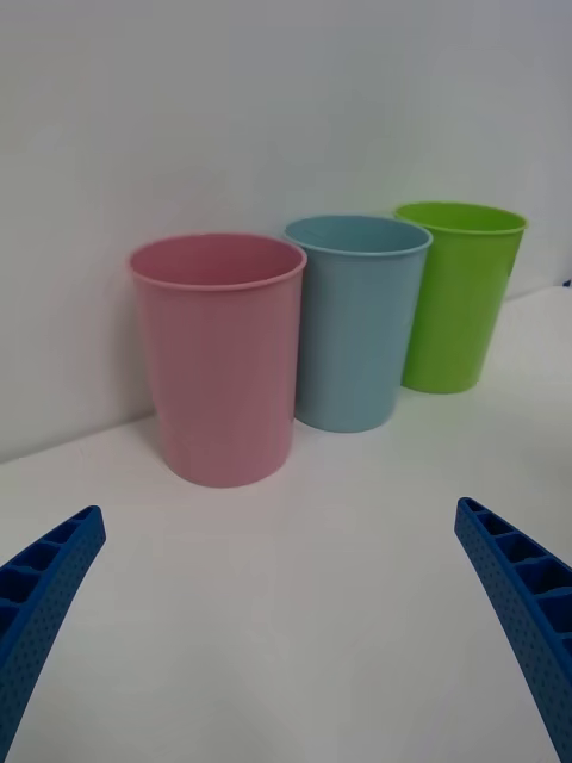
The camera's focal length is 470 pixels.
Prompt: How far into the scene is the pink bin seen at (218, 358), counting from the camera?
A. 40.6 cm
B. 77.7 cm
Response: A. 40.6 cm

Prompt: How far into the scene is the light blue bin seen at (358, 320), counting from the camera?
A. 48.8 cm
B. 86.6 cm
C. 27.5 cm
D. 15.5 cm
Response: A. 48.8 cm

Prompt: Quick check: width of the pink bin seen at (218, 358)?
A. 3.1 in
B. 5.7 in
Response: B. 5.7 in

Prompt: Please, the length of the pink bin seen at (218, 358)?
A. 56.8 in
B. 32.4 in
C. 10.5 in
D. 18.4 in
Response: C. 10.5 in

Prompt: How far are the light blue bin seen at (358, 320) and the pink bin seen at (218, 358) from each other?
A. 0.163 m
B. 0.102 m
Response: A. 0.163 m

